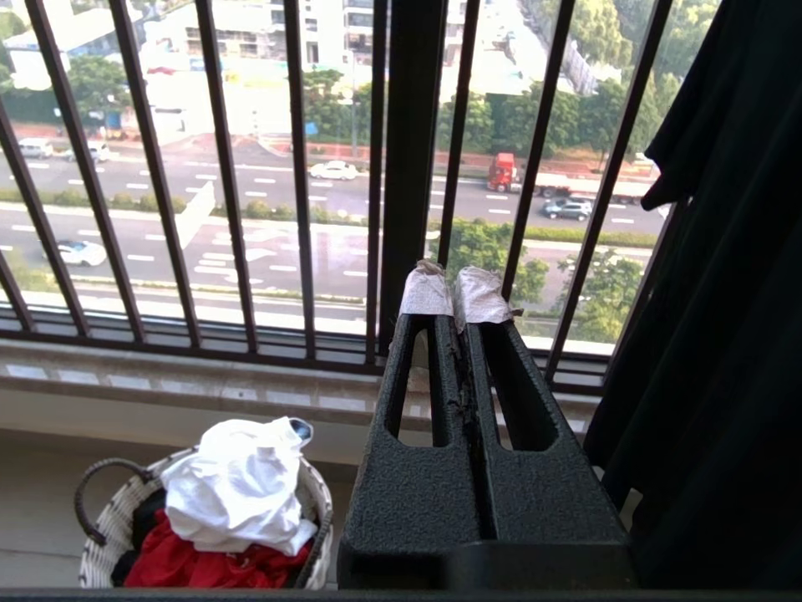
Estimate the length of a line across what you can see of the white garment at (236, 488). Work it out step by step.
Real span: about 19.0 cm
Edge pixels: (166, 491), (296, 486)
Span in the image = sqrt((296 - 166)^2 + (491 - 486)^2) = 130 px
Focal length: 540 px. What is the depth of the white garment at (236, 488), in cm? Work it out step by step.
Depth = focal length * real span / span in the image = 540 * 19.0 / 130 = 78.9 cm
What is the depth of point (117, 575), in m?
0.82
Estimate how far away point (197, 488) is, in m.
0.80
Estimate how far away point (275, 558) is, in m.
0.80
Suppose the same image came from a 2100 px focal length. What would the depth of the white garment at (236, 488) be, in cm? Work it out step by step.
Depth = focal length * real span / span in the image = 2100 * 19.0 / 130 = 306.9 cm
